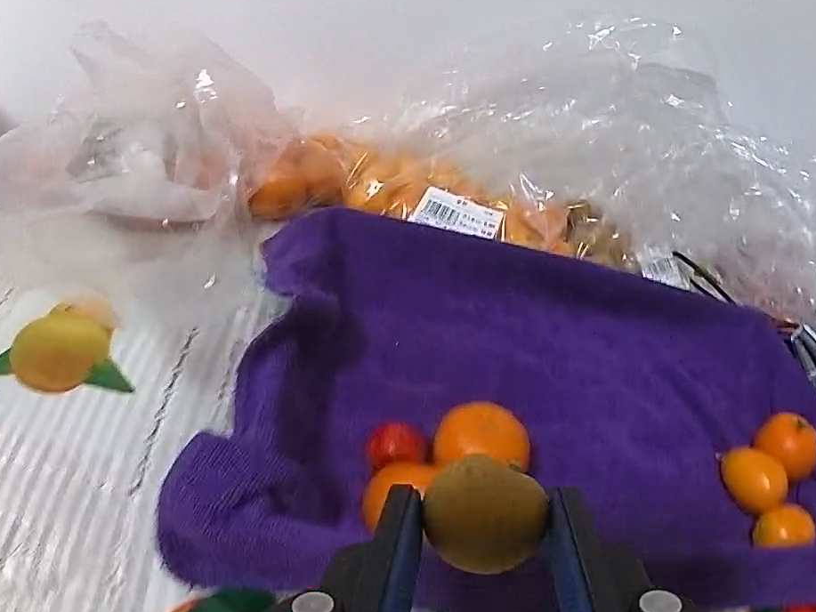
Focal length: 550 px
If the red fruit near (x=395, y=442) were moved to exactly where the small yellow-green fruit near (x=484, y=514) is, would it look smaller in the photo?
No.
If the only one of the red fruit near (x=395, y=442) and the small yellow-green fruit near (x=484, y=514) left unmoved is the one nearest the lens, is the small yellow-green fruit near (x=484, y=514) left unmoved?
Yes.
